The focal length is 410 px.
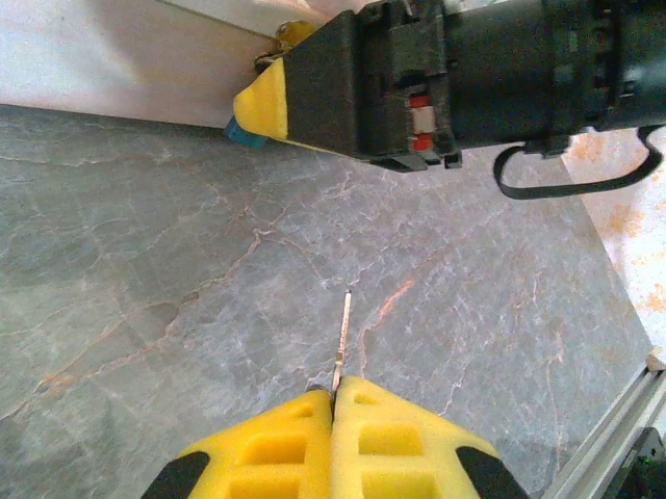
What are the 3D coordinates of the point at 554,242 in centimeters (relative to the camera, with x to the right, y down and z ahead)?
(30.0, -1.0, 53.9)

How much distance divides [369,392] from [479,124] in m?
0.12

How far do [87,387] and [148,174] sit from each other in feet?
0.36

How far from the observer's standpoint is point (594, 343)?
499 mm

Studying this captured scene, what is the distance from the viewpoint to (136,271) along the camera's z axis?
0.634 feet

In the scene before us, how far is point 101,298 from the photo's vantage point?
180 millimetres

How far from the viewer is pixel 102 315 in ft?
0.58

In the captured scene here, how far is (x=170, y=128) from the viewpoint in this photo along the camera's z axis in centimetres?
23.4

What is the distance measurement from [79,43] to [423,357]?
26.9 centimetres

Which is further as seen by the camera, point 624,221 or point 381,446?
point 624,221

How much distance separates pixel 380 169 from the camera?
35.0cm

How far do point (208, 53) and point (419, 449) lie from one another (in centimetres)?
19.0

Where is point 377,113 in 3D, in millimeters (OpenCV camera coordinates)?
(20, -56, 167)

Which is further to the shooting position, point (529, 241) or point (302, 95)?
point (529, 241)

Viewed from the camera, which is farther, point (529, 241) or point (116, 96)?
point (529, 241)

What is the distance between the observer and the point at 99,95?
0.19 metres

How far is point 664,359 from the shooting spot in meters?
0.65
